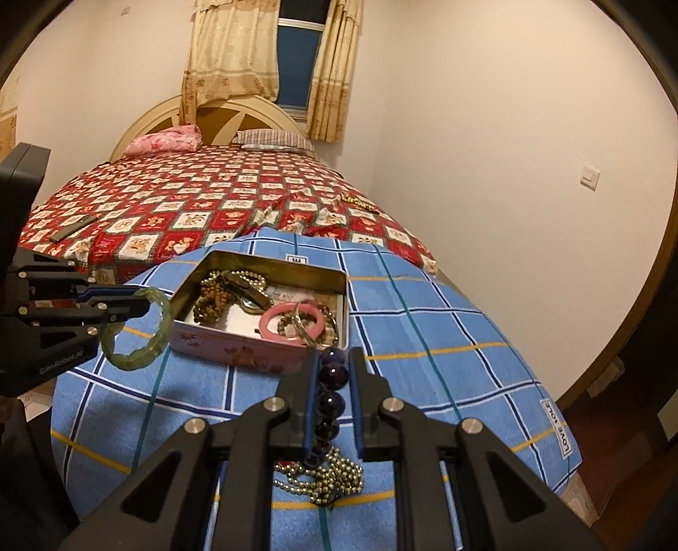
> For pixel column 293, row 154 and pixel column 357, row 134, which is farther from the camera?
pixel column 357, row 134
> How far is pixel column 305, row 151 to pixel column 198, row 374 in mm?
about 1967 mm
> the depth at pixel column 305, row 151 in mm?
about 1818 mm
> From where this photo was taken, how far away is pixel column 299, row 436 in mm?
about 66 mm
> Pixel column 369, row 339: more than 160 mm from the lens or not?
yes
> Let me know the depth of pixel column 198, row 374. [mm]
about 229 mm
> Is distance camera to pixel column 210, row 324 smaller than 170 mm?
no
